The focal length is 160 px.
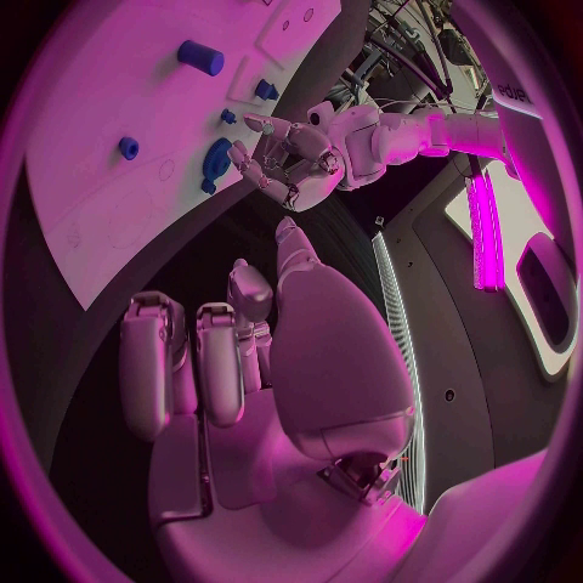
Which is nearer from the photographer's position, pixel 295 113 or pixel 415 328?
pixel 295 113

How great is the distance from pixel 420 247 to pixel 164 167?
237.5 centimetres

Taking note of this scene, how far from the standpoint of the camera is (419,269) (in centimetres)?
153.7

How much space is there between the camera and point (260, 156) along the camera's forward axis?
0.386m

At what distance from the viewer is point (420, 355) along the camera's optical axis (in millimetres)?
1148

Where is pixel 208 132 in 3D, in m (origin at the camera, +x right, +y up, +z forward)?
(-0.106, 0.170, 0.166)

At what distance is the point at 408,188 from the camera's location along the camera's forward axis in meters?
2.010

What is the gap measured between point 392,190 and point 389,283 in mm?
1248

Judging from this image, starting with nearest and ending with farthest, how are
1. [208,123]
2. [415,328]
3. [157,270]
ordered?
[208,123] → [157,270] → [415,328]

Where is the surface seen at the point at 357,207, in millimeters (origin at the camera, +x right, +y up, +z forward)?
(1093, 1042, 2285)

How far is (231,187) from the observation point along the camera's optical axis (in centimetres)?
36.9

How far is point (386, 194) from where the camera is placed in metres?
2.123

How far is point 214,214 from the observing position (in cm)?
37.6

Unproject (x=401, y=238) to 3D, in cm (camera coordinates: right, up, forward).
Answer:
(163.8, 60.1, 197.6)

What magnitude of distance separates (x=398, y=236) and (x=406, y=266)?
52.9cm

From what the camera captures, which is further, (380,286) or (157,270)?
(380,286)

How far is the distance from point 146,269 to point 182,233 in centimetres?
9.4

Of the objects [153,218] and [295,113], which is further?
[295,113]

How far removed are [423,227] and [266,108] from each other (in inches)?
94.55

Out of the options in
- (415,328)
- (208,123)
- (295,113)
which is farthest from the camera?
(415,328)

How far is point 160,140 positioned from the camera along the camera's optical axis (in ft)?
0.346

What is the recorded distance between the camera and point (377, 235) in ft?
8.147

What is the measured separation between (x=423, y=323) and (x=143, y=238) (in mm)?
1893
